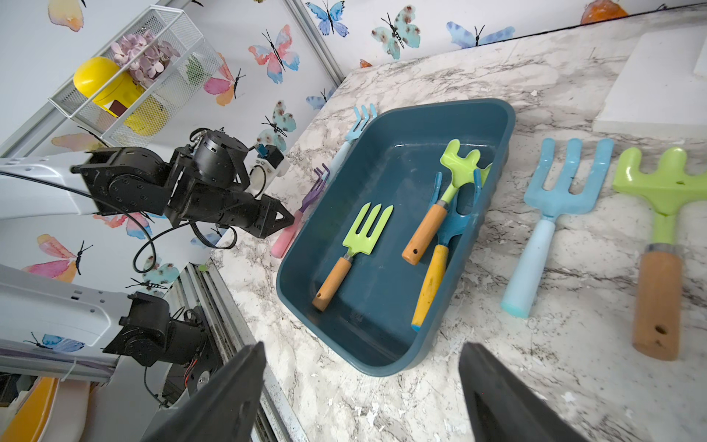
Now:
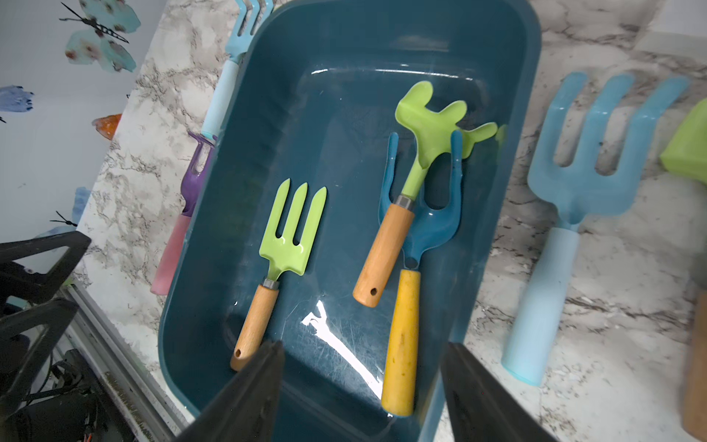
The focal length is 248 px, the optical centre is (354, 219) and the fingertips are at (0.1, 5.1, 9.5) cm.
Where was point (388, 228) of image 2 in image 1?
[429, 216]
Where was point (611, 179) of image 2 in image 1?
[578, 196]
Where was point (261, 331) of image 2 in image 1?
[337, 285]
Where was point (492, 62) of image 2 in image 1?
[497, 135]
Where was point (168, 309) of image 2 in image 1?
[283, 263]
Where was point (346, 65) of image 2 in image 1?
[415, 142]
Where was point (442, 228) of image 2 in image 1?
[464, 224]
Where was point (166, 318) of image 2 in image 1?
[281, 268]
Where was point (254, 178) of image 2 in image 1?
[349, 199]
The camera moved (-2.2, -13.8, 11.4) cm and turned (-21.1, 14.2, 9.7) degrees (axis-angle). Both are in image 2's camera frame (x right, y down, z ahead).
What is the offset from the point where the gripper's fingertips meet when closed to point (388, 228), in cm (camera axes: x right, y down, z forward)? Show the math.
In image 1: (429, 216)
Lens distortion: small
Corrected for the turn = (429, 216) rotated by (21.1, -14.2, -9.7) degrees = (359, 114)
Disparity in y = 114 - 228 = -114 px
Pixels from centre = 114 - 219 = -105 px
Depth = (focal length * move down - pixels from centre * move ahead) / disparity = (248 * (-13.8) - (-105) * 11.4) / (-114) = (-3422.4 - (-1197)) / (-114) = -2225.4 / (-114) = 19.5 cm
Right of the camera = (x - centre x) * depth / focal length = (388 - 354) * 19.5 / 248 = 2.7 cm
Down from the camera = (y - centre y) * depth / focal length = (228 - 219) * 19.5 / 248 = 0.7 cm
From the fingertips = (right, down, depth) - fingertips = (2.7, 0.7, 19.5) - (0.1, 5.1, 9.5) = (2.6, -4.4, 10.0) cm
Between the fingers? no
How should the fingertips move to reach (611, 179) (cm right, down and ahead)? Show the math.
In image 1: (578, 196)
Lens distortion: small
Corrected for the turn = (578, 196) rotated by (21.1, -14.2, -9.7) degrees = (491, 77)
Disparity in x = 491 - 611 = -120 px
Pixels from centre = 491 - 354 = 137 px
Depth = (focal length * move right - pixels from centre * move ahead) / disparity = (248 * (-2.2) - 137 * 11.4) / (-120) = (-545.6 - 1561.8) / (-120) = -2107.4 / (-120) = 17.6 cm
Right of the camera: about 18.3 cm
Down from the camera: about -2.6 cm
From the fingertips = (right, down, depth) - fingertips = (18.3, -2.6, 17.6) - (0.1, 5.1, 9.5) = (18.2, -7.7, 8.1) cm
Between the fingers? no
